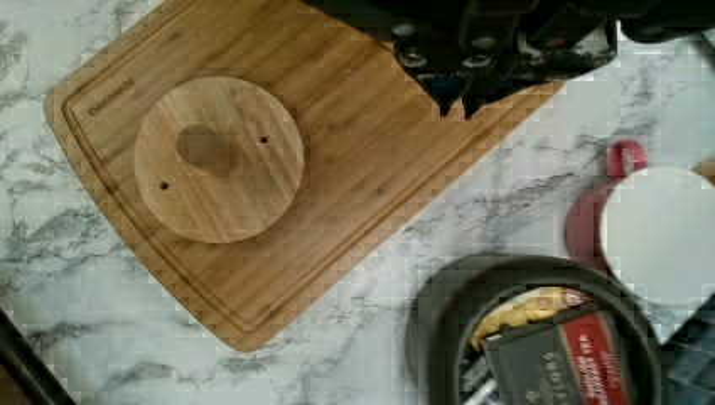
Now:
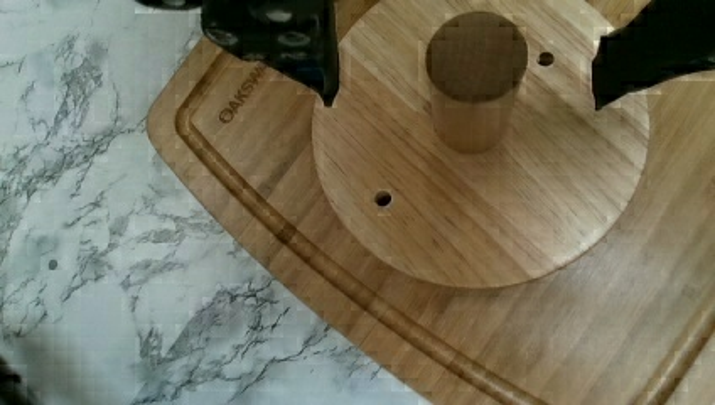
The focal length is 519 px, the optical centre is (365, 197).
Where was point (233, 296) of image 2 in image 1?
[76, 214]
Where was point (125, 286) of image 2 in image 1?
[10, 192]
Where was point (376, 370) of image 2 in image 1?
[147, 271]
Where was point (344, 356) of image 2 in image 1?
[132, 261]
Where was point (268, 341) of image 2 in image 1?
[91, 244]
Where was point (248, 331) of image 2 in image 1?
[80, 236]
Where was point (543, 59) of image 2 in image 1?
[262, 140]
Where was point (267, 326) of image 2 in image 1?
[92, 235]
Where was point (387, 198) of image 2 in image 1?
[166, 186]
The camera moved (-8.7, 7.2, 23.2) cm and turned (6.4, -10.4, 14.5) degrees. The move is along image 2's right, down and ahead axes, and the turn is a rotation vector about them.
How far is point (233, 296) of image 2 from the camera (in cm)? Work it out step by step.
Match in image 1: (76, 214)
Lens distortion: small
Without the rotation = (76, 214) rotated by (-6.4, 10.4, -14.5) degrees = (204, 325)
Parallax in x = 204 - 233 = -29 px
Pixels from centre = 204 - 365 = -161 px
Depth = (focal length * move right - pixels from centre * move ahead) / parallax = (519 * (-8.7) - (-161) * 23.2) / (-29) = (-4515.3 - (-3735.2)) / (-29) = -780.1 / (-29) = 26.9 cm
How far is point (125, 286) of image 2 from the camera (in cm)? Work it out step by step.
Match in image 1: (10, 192)
Lens distortion: small
Without the rotation = (10, 192) rotated by (-6.4, 10.4, -14.5) degrees = (146, 318)
Parallax in y = 318 - 286 = 32 px
Pixels from centre = 318 - 197 = 121 px
Depth = (focal length * move down - pixels from centre * move ahead) / parallax = (519 * 7.2 - 121 * 23.2) / 32 = (3736.8 - 2807.2) / 32 = 929.6 / 32 = 29.1 cm
